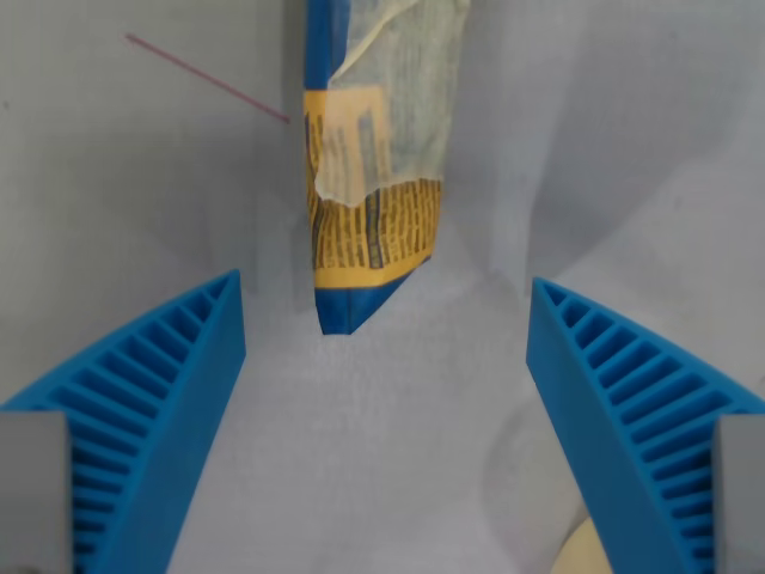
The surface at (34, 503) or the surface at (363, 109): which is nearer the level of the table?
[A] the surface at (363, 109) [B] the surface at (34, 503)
A
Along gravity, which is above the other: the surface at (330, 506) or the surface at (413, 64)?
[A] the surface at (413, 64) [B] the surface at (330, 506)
A
